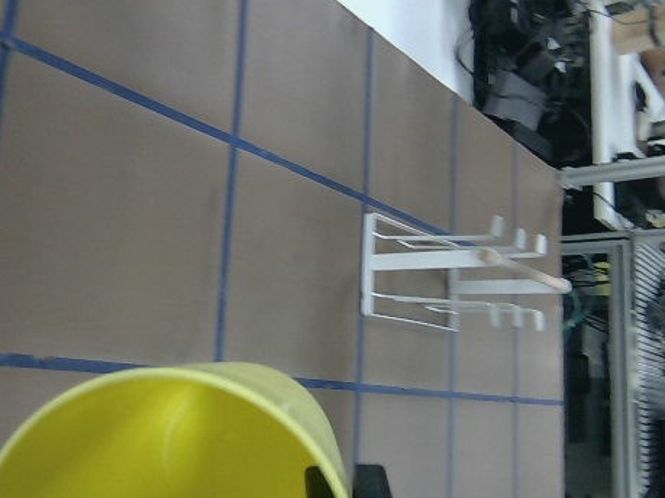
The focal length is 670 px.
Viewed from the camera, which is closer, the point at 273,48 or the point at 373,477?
the point at 373,477

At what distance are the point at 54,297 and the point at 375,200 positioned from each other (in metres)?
0.480

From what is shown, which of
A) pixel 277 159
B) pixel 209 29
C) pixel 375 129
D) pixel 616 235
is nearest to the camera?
pixel 209 29

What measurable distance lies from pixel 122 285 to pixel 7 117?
164mm

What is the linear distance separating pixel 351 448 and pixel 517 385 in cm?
50.3

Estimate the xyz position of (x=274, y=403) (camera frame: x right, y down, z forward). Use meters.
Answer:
(-0.012, 0.032, 0.140)

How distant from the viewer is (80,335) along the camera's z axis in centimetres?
53.7

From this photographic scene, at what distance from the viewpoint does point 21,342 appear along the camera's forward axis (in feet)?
1.627

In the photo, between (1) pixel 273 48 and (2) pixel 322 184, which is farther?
(2) pixel 322 184

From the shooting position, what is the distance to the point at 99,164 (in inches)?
22.18

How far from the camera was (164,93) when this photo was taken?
625 mm

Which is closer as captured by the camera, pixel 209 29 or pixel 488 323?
pixel 209 29

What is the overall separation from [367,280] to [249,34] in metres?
0.334

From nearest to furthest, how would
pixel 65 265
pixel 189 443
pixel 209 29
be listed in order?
pixel 189 443, pixel 65 265, pixel 209 29

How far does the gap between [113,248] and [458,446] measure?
2.197ft

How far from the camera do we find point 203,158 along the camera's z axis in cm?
65.8

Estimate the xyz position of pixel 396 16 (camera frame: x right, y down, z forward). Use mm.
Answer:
(114, -419, 1231)

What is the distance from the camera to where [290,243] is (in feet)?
2.473

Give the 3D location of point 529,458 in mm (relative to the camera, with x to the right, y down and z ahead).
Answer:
(356, 380, 1231)

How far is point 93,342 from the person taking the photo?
546 millimetres

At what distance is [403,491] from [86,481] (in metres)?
0.792

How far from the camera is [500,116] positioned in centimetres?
132.8

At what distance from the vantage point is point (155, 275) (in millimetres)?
602
